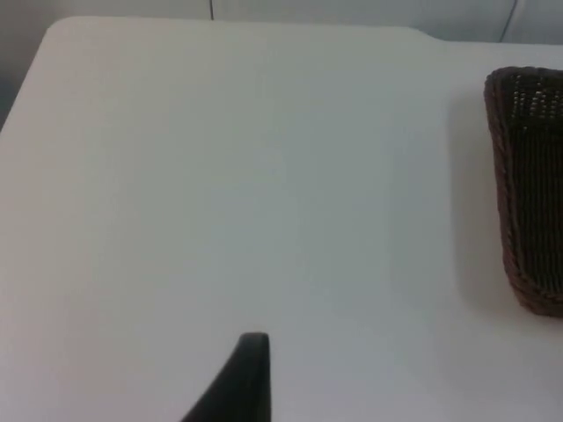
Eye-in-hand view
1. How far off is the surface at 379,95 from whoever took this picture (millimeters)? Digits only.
650
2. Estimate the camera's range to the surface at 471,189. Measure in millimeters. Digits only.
569
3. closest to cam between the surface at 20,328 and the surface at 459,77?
surface at 20,328
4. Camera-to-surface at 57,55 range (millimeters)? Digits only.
672
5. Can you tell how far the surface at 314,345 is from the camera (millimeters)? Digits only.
464
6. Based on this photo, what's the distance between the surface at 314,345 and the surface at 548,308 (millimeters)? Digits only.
196
